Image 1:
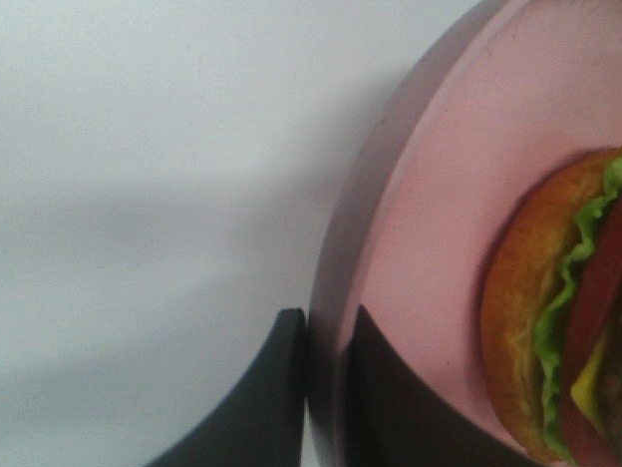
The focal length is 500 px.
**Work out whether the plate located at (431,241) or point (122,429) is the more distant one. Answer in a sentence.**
Of the plate located at (431,241) and point (122,429), the camera is farther from point (122,429).

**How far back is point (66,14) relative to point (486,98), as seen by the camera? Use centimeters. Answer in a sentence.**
Relative to point (486,98), point (66,14) is further back by 4.5 cm.

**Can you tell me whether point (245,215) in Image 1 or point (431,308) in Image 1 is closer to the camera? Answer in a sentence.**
Of point (245,215) in Image 1 and point (431,308) in Image 1, the one in front from the camera's view is point (431,308) in Image 1.

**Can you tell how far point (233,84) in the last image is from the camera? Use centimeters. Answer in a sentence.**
Relative to the camera, point (233,84) in the last image sits at a depth of 19.3 cm.

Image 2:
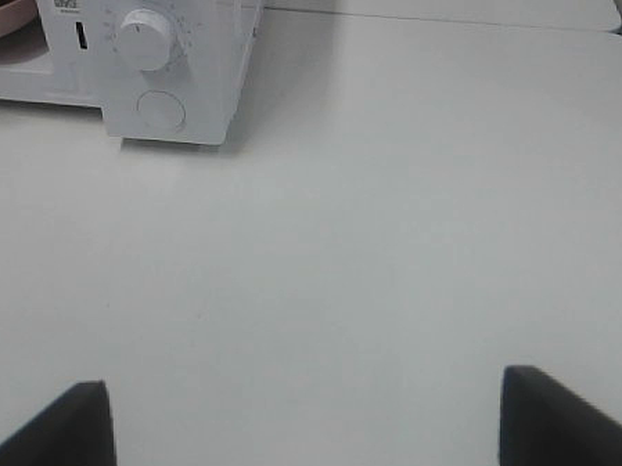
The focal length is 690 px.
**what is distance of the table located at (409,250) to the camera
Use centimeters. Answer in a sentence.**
The camera is separated from the table located at (409,250) by 48.5 cm.

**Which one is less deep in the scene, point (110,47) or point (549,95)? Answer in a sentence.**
In this photo, of point (110,47) and point (549,95), the one closer to the camera is point (110,47).

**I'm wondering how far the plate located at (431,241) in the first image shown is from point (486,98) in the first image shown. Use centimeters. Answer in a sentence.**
The distance from point (486,98) in the first image shown to the plate located at (431,241) in the first image shown is 3.8 cm.

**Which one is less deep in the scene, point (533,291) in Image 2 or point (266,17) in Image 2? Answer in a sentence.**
Depth-wise, of point (533,291) in Image 2 and point (266,17) in Image 2, the nearer is point (533,291) in Image 2.

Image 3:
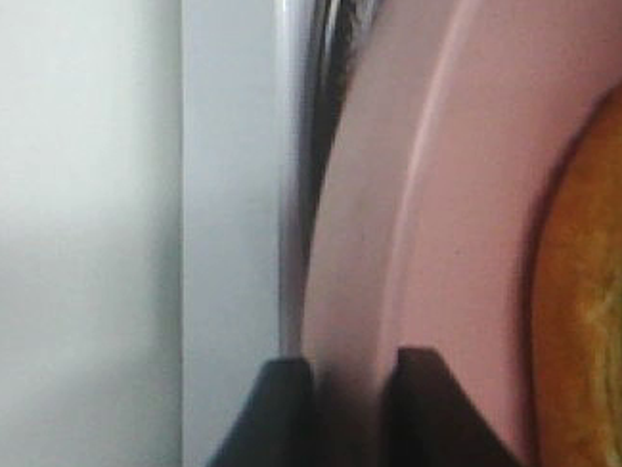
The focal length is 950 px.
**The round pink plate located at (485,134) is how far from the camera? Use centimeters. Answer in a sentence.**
The photo places the round pink plate located at (485,134) at a depth of 16.1 cm.

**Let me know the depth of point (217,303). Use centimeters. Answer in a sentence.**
The estimated depth of point (217,303) from the camera is 16.2 cm.

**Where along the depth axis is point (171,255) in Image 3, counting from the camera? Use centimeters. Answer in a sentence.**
From the lens, point (171,255) in Image 3 is about 18.4 cm away.

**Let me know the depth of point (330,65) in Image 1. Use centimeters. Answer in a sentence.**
Point (330,65) in Image 1 has a depth from the camera of 20.9 cm.

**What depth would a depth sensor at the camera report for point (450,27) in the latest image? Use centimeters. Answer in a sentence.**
Along the camera's viewing axis, point (450,27) in the latest image is 10.6 cm out.

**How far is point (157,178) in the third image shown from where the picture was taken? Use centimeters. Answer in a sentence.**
The camera sees point (157,178) in the third image shown at a depth of 18.0 cm.

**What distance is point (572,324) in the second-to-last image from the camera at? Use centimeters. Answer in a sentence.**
By my estimate, point (572,324) in the second-to-last image is 44.7 cm from the camera.

